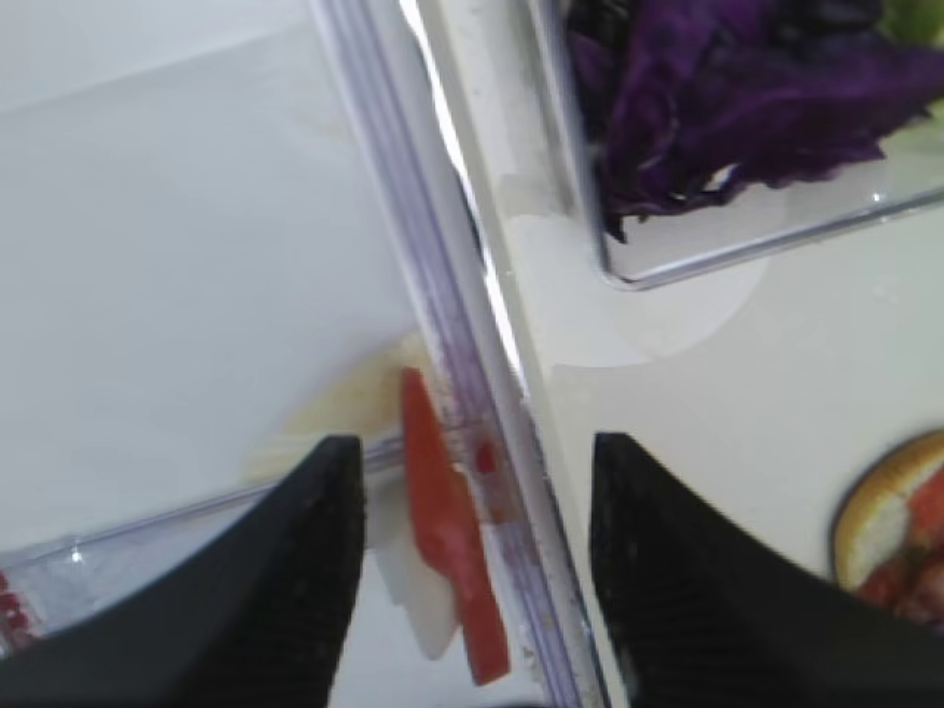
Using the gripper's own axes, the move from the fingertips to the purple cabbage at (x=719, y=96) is 6.1 centimeters right, 5.6 centimeters up and 8.5 centimeters forward.
